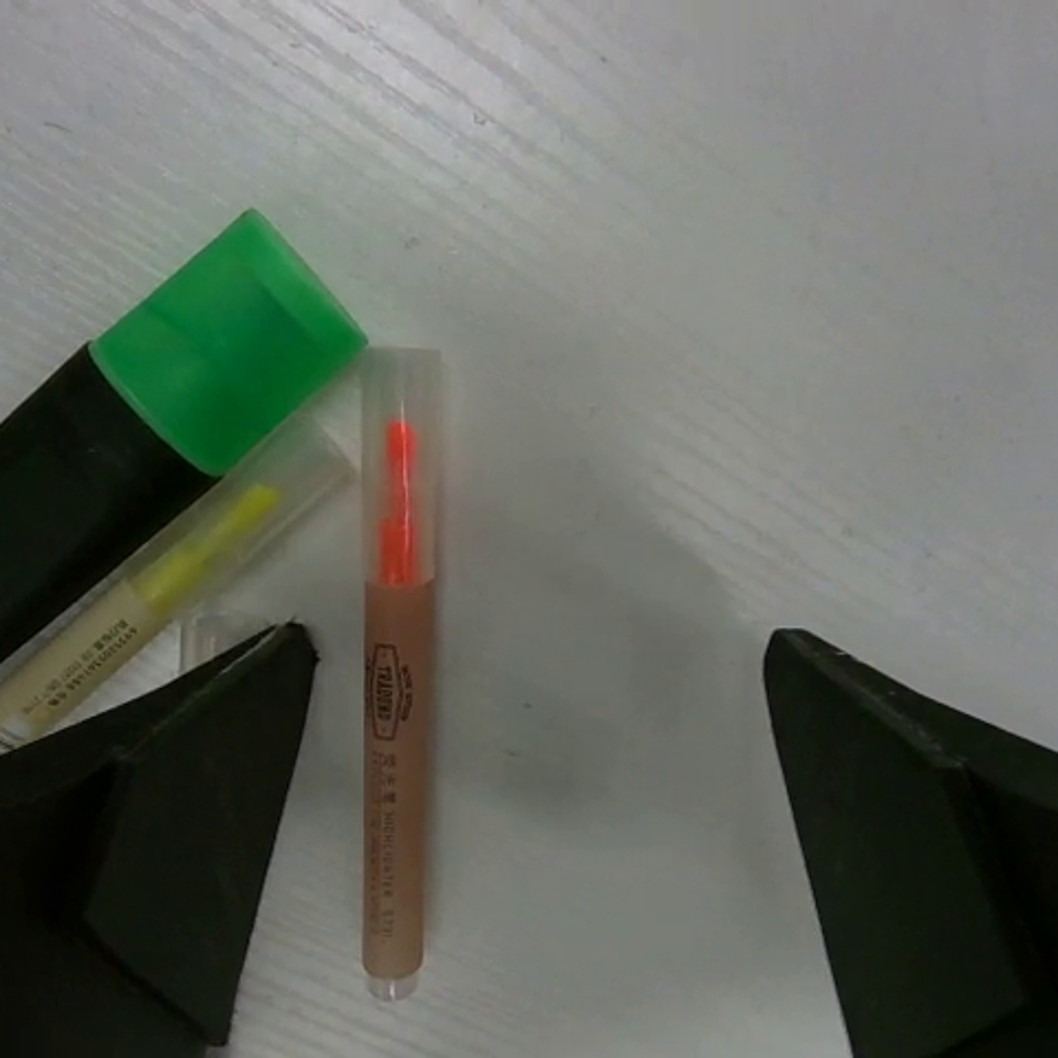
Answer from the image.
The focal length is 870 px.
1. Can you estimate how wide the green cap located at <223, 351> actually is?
Approximately 0.033 m.
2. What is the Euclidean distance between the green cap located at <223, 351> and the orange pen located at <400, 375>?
Approximately 0.029 m.
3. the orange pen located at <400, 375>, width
Approximately 0.011 m.
